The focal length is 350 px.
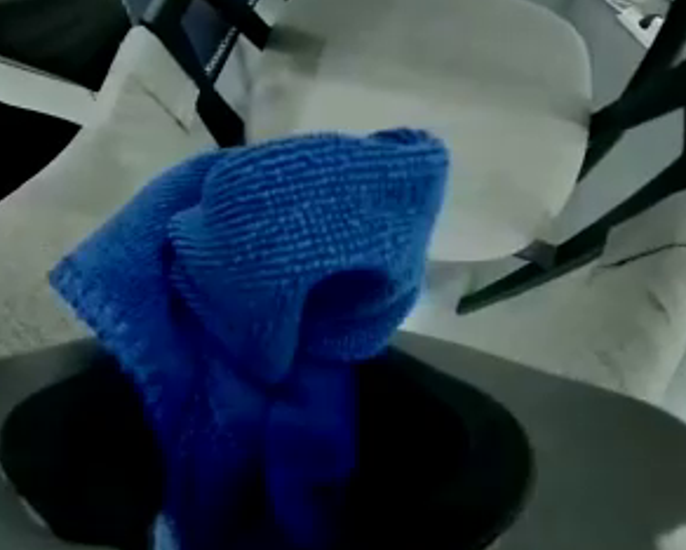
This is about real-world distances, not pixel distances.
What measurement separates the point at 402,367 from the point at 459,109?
37.7cm

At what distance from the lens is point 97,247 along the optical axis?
65 millimetres

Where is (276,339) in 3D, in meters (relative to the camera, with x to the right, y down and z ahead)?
(-0.012, 0.013, 0.070)

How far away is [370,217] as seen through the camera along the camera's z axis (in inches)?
2.49

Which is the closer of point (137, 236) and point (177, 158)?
point (137, 236)

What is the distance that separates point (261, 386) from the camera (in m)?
0.079

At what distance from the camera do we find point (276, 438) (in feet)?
0.277

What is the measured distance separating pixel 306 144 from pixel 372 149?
1.2 cm

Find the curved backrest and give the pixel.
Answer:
[5,273]

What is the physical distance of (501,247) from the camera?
396mm

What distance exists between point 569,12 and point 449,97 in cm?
83.0

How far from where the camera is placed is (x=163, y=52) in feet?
0.796

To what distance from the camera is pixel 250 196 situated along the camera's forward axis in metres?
0.059

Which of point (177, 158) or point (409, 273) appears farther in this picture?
point (177, 158)

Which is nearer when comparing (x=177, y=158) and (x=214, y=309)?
(x=214, y=309)

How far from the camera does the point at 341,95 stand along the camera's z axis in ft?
1.278

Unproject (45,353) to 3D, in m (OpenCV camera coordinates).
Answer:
(-0.063, 0.022, 0.065)

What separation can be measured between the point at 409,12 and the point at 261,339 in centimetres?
46.3
